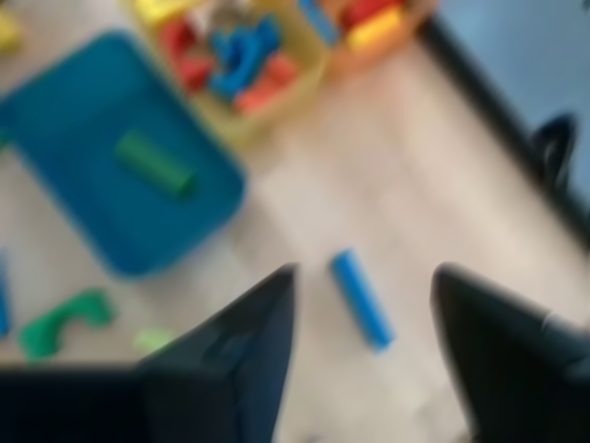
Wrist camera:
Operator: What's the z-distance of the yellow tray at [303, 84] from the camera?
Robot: 34.7 cm.
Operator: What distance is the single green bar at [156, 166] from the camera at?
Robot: Around 38.1 cm.
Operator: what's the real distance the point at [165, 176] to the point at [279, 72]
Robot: They're about 14.5 cm apart.
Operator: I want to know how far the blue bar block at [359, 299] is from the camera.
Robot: It's about 35.4 cm away.
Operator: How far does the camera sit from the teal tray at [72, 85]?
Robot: The camera is 36.6 cm from the teal tray at [72, 85].
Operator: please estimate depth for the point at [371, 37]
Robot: Looks like 38.9 cm.
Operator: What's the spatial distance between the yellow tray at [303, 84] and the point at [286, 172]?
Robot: About 8.8 cm, straight-line.
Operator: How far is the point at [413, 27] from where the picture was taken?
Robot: 41.1 cm from the camera.
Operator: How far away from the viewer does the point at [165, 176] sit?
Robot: It's 37.9 cm away.
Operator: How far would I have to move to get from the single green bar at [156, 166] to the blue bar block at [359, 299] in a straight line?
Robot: Around 22.1 cm.
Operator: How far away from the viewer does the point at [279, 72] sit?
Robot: It's about 38.5 cm away.
